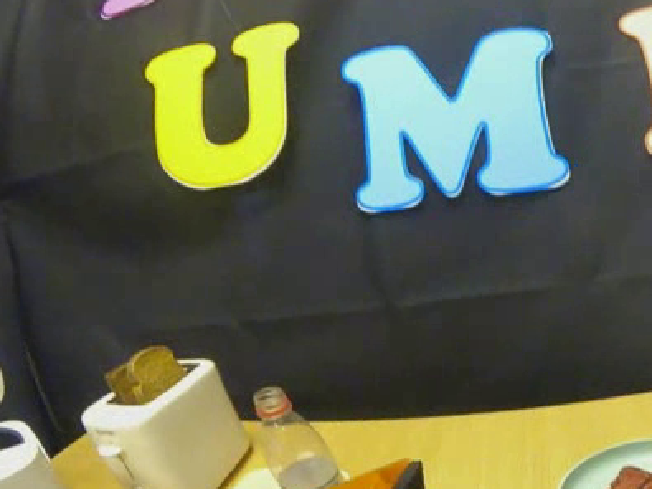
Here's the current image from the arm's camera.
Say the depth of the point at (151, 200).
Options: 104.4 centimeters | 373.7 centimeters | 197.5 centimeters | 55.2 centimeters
104.4 centimeters
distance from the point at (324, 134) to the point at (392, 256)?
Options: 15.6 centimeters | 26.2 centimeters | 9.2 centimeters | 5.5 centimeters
26.2 centimeters
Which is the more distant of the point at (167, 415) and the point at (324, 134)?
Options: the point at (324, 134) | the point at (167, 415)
the point at (324, 134)
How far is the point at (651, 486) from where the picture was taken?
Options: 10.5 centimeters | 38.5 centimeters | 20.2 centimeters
38.5 centimeters
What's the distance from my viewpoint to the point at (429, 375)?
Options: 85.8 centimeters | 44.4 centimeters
85.8 centimeters
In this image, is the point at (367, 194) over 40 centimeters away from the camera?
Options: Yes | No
Yes
